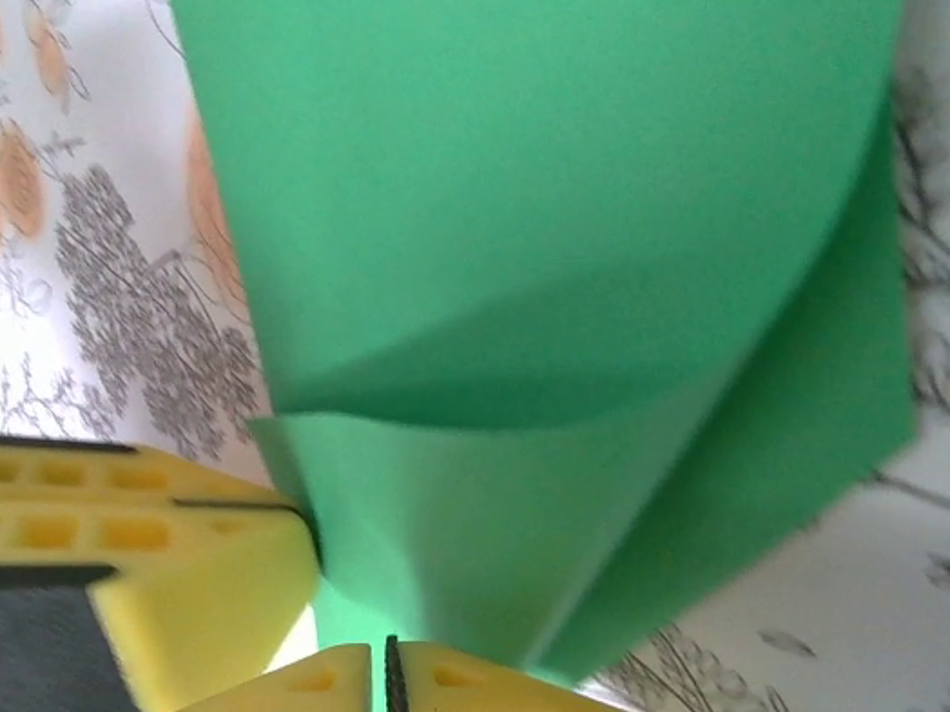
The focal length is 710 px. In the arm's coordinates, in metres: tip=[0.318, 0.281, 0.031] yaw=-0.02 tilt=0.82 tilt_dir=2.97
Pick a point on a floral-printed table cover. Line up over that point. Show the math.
Floral-printed table cover: at (0, 163)
Going straight down, the gripper lands at: (439, 635)
Error right in the image ~ -0.163 m
Error up in the image ~ 0.066 m
Image right, in the arm's axes = (cos(yaw), sin(yaw)) = (cos(-0.02), sin(-0.02)) = (1.000, -0.020)
Image up, in the arm's axes = (-sin(yaw), cos(yaw)) = (0.020, 1.000)
Move = error right * image right + error up * image up = -0.163 * (1.000, -0.020) + 0.066 * (0.020, 1.000) = (-0.162, 0.069) m
Goal = tip + move = (0.318, 0.281) + (-0.162, 0.069) = (0.156, 0.350) m
Distance to move = sqrt((-0.162)**2 + 0.069**2) = 0.176 m
Lined up before moving (within 0.02 m)? 0.176 >= 0.02, so no
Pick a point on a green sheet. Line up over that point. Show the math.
Green sheet: at (533, 200)
Going straight down, the gripper lands at: (439, 635)
Error right in the image ~ 0.009 m
Error up in the image ~ 0.059 m
Image right, in the arm's axes = (cos(yaw), sin(yaw)) = (cos(-0.02), sin(-0.02)) = (1.000, -0.020)
Image up, in the arm's axes = (-sin(yaw), cos(yaw)) = (0.020, 1.000)
Move = error right * image right + error up * image up = 0.009 * (1.000, -0.020) + 0.059 * (0.020, 1.000) = (0.010, 0.059) m
Goal = tip + move = (0.318, 0.281) + (0.010, 0.059) = (0.328, 0.340) m
Distance to move = sqrt(0.010**2 + 0.059**2) = 0.060 m
Lined up before moving (within 0.02 m)? 0.060 >= 0.02, so no
